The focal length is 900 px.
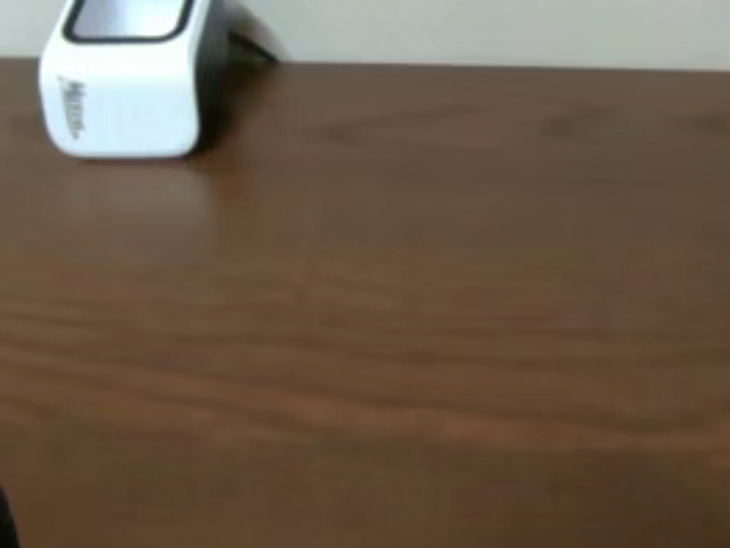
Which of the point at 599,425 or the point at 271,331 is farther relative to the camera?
the point at 271,331

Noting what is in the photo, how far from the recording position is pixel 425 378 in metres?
0.359

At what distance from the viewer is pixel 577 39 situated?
57.4 centimetres

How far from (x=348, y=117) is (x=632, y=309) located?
0.784 ft

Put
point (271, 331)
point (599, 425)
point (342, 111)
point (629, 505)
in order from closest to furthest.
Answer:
1. point (629, 505)
2. point (599, 425)
3. point (271, 331)
4. point (342, 111)

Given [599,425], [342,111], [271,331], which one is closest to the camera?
[599,425]

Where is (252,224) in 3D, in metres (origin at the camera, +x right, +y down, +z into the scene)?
(-0.056, -0.026, 0.461)

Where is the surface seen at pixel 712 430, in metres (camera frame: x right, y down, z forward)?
(0.128, 0.057, 0.323)

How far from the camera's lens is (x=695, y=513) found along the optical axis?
295 mm

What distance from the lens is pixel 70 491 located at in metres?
0.328

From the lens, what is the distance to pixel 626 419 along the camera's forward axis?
0.332 m

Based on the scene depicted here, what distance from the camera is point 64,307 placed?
1.366 feet

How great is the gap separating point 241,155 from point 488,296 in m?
0.192

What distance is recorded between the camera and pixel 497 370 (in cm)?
35.9

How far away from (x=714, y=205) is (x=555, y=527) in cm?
22.1

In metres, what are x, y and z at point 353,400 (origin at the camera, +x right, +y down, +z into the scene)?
(-0.003, 0.048, 0.353)

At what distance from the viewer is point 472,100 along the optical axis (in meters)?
0.561

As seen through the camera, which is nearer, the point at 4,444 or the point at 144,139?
the point at 4,444

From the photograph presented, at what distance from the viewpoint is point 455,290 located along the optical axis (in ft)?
1.321

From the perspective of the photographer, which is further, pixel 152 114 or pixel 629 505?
pixel 152 114

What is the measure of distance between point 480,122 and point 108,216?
0.220 metres

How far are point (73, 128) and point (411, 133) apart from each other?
19.1 centimetres

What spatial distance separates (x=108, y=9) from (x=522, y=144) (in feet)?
0.832
